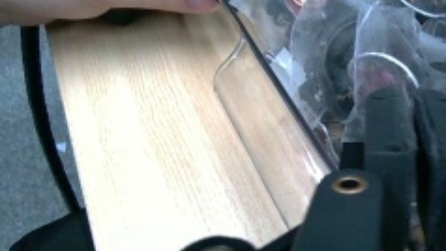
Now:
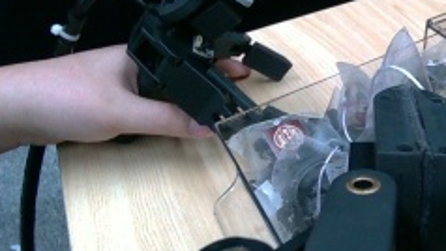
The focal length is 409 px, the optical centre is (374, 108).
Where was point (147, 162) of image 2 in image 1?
[148, 45]
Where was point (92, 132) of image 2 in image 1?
[72, 5]
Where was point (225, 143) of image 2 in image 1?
[229, 4]
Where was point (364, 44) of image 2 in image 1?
out of view
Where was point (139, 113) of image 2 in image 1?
out of view
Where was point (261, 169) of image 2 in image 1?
[277, 37]
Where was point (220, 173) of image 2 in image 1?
[232, 57]
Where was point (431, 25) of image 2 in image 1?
out of view
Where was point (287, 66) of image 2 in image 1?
out of view
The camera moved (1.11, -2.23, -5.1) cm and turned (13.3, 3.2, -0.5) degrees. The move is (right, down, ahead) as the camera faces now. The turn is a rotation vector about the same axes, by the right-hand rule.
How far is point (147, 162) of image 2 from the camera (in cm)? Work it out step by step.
Match in image 1: (148, 45)
Lens distortion: small
Without the rotation = (148, 45) rotated by (-13.3, -3.2, 0.5) degrees = (120, 138)
Parallax in x = 120 - 147 = -27 px
Pixels from centre = 120 - 374 = -254 px
Depth = (focal length * move right - pixels from centre * move ahead) / parallax = (409 * 1.11 - (-254) * (-5.1)) / (-27) = (453.99 - 1295.4) / (-27) = -841.41 / (-27) = 31.2 cm
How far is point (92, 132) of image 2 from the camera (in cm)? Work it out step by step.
Match in image 1: (72, 5)
Lens distortion: small
Without the rotation = (72, 5) rotated by (-13.3, -3.2, 0.5) degrees = (46, 97)
Parallax in x = 46 - 92 = -46 px
Pixels from centre = 46 - 374 = -328 px
Depth = (focal length * move right - pixels from centre * move ahead) / parallax = (409 * 1.11 - (-328) * (-5.1)) / (-46) = (453.99 - 1672.8) / (-46) = -1218.81 / (-46) = 26.5 cm
